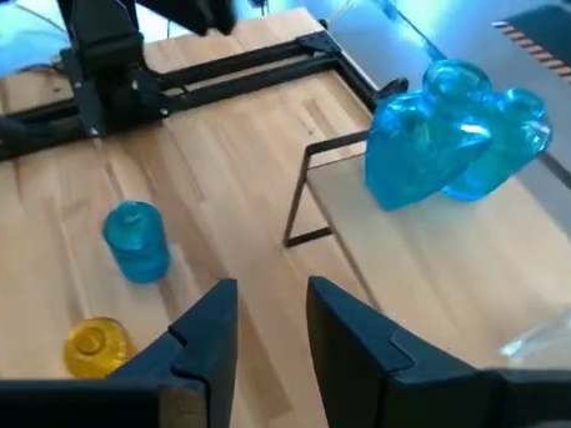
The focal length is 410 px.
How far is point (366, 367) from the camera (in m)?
0.07
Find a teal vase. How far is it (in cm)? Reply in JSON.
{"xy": [429, 131], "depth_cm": 29.2}
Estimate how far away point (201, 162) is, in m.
0.58
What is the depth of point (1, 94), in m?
0.65
